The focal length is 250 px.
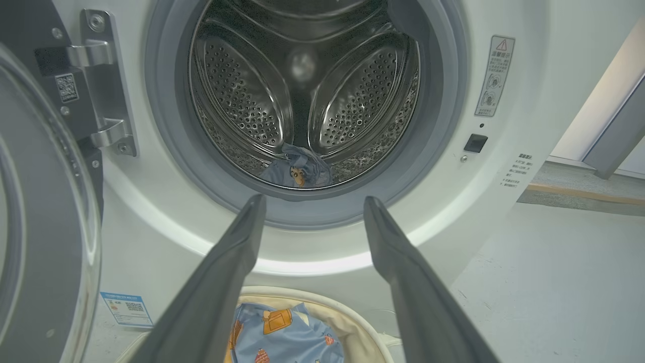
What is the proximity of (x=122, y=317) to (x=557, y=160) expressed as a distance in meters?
2.006

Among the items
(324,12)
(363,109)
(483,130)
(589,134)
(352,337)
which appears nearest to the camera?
(483,130)

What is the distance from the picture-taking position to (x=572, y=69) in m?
0.237

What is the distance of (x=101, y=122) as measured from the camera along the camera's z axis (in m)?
0.228

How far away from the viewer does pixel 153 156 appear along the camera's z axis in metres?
0.278

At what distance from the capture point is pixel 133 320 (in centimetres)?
43.5

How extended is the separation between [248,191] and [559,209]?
1.533 metres

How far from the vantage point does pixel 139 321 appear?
438 mm

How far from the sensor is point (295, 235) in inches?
14.55

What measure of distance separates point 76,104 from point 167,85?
0.073 meters

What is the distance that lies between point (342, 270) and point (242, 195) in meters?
0.193

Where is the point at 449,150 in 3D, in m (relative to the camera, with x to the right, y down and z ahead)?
(0.159, -0.032, 0.303)

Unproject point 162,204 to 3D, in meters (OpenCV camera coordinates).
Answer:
(-0.202, 0.035, 0.315)

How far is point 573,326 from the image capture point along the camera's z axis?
2.114 ft

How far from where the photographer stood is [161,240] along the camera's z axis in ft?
1.071

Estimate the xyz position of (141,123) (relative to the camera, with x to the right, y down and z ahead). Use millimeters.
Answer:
(-186, -57, 255)

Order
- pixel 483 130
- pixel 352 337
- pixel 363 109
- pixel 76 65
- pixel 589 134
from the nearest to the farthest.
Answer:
1. pixel 76 65
2. pixel 483 130
3. pixel 352 337
4. pixel 363 109
5. pixel 589 134

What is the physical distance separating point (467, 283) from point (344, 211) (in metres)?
0.608

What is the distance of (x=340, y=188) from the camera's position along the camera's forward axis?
38.7 centimetres

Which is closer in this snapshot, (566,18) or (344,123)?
(566,18)

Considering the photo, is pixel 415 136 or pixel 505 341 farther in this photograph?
pixel 505 341

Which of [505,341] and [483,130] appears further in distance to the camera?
[505,341]

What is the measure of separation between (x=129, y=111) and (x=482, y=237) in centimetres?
48.3
